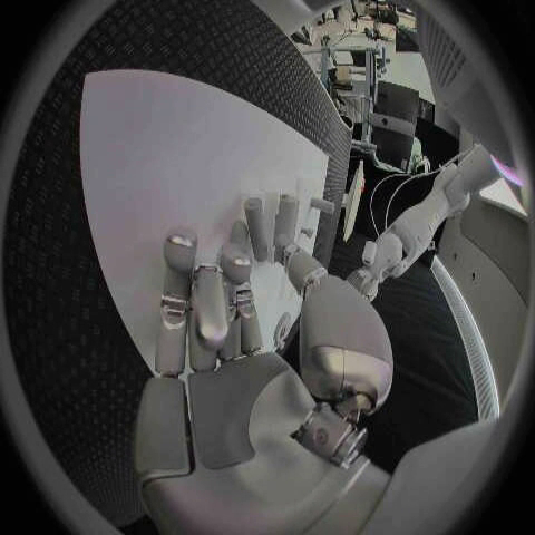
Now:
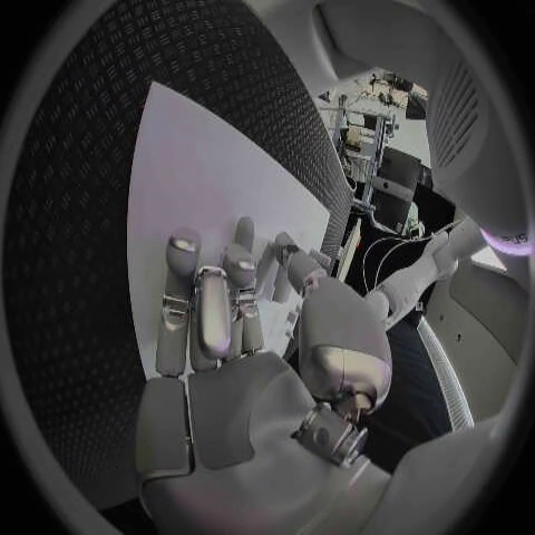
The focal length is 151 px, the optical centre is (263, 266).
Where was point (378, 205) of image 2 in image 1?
[379, 144]
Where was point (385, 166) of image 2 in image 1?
[381, 102]
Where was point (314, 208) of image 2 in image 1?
[311, 154]
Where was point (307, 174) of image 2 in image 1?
[296, 117]
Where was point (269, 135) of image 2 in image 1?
[242, 81]
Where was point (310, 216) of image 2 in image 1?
[307, 163]
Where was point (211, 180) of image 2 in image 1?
[180, 147]
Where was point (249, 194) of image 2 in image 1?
[230, 151]
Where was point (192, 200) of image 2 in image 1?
[163, 176]
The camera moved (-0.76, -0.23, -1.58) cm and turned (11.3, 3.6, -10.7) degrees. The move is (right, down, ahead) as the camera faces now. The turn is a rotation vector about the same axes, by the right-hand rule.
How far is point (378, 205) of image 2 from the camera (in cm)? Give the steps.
Match in image 1: (379, 144)
Lens distortion: too large to triangulate
Estimated depth ≈ 98.2 cm
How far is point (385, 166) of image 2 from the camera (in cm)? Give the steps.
Match in image 1: (381, 102)
Lens distortion: too large to triangulate
Estimated depth ≈ 87.7 cm
